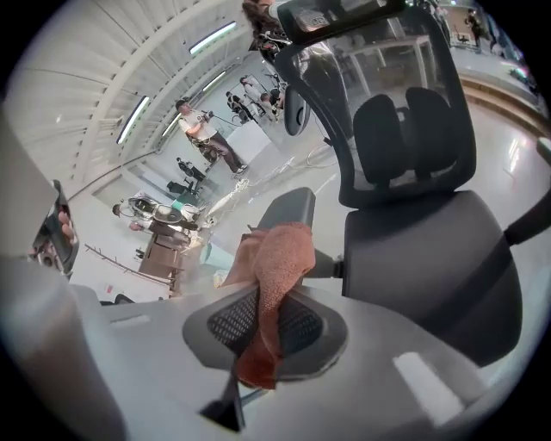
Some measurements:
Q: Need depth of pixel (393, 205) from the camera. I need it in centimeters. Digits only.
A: 33.5
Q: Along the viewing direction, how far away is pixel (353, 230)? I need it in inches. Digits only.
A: 14.9
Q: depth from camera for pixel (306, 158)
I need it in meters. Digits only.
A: 1.514
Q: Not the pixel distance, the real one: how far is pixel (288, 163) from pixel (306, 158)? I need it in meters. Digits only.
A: 0.286
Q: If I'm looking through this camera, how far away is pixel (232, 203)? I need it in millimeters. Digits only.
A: 2196
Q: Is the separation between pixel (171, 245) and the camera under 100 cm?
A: nope
